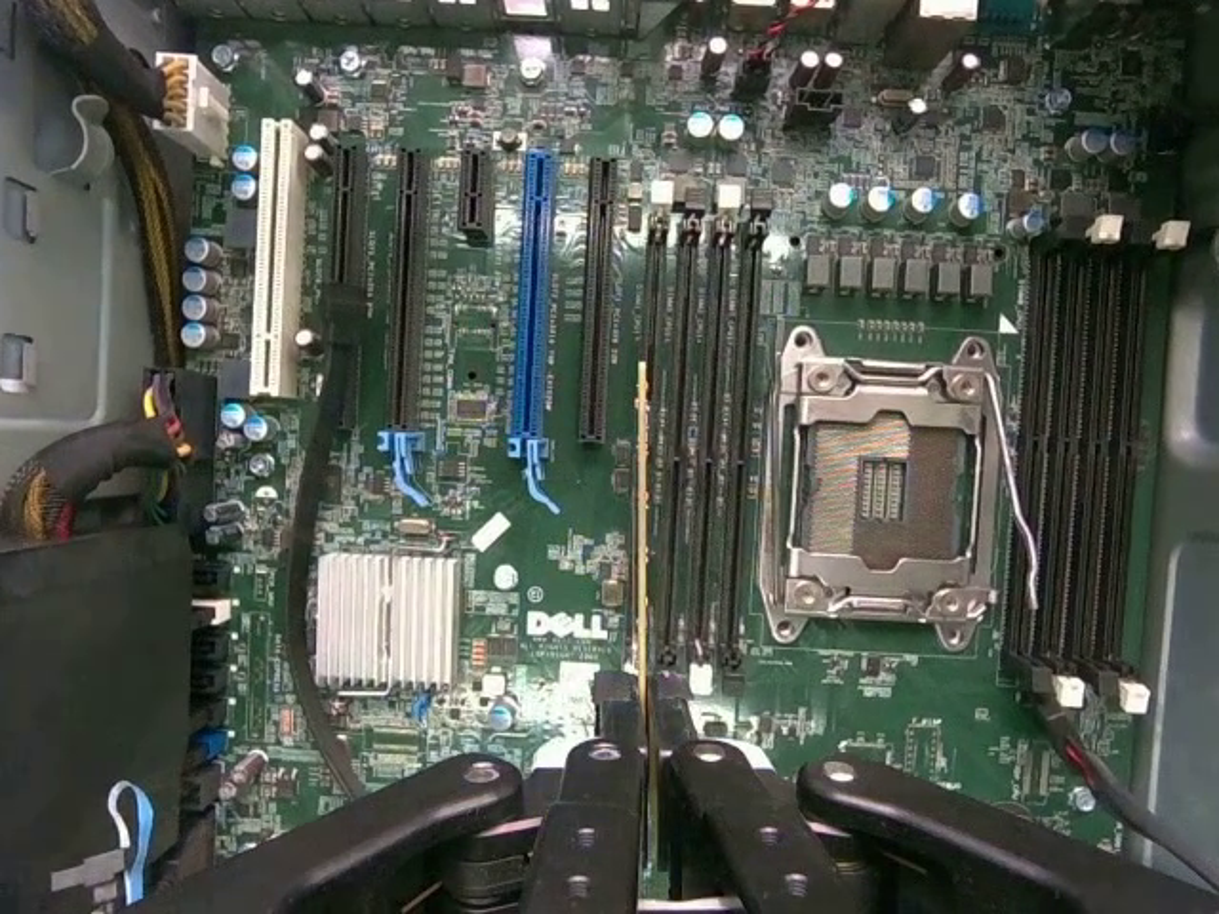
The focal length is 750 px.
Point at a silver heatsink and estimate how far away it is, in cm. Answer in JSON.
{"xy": [389, 619], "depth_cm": 24.2}
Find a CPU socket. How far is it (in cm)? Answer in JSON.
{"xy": [880, 478], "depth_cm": 24.3}
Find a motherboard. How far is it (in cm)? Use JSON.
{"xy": [572, 572], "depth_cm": 24.8}
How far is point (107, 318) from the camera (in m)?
0.220
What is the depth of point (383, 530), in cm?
24.8
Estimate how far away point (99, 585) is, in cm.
18.5
